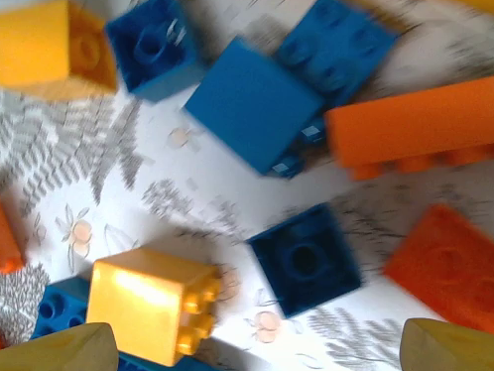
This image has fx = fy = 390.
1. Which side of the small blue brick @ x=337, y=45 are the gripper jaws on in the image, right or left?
left
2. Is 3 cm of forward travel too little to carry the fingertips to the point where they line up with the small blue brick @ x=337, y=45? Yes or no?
yes
